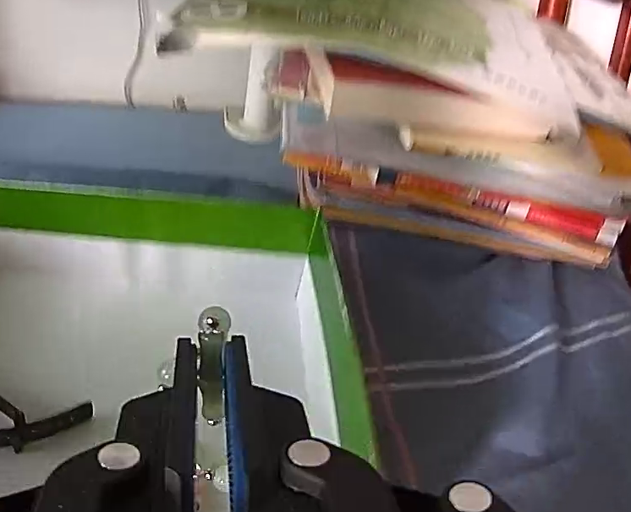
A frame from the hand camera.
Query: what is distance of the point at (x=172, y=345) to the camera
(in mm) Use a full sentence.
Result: The distance between the lens and the point at (x=172, y=345) is 286 millimeters.
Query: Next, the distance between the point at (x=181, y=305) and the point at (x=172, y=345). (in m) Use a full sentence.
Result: In the real scene, the point at (x=181, y=305) and the point at (x=172, y=345) are separated by 0.033 meters, point to point.
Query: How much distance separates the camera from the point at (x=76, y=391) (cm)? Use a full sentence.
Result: From the lens, the point at (x=76, y=391) is about 24.9 centimeters away.
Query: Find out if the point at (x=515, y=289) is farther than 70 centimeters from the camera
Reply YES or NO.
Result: NO
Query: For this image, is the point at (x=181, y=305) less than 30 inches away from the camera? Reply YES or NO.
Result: YES
